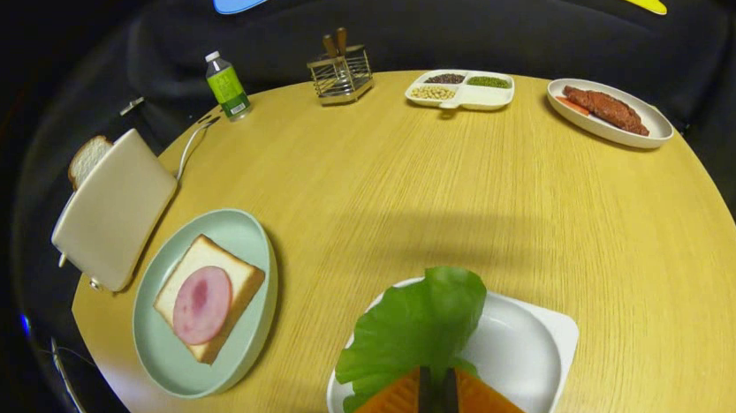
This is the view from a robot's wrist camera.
Of the pair the round wooden table @ (488, 192) and the white tray @ (527, 350), the one farther out is the round wooden table.
Seen from the camera, the round pink ham slice @ (201, 304) lies at a depth of 8 inches.
Looking through the camera, pixel (568, 241) is about 8 inches away.
